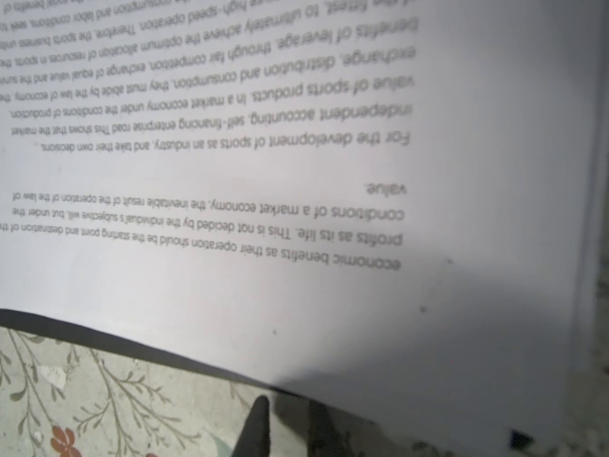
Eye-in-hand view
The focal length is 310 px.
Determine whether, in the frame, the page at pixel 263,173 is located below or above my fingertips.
The page at pixel 263,173 appears above the fingertips in the frame.
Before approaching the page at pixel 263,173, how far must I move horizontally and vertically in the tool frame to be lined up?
Shift 0.6 cm to the left and 6.4 cm up.
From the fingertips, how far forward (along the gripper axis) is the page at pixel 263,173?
2.3 cm along the approach axis.
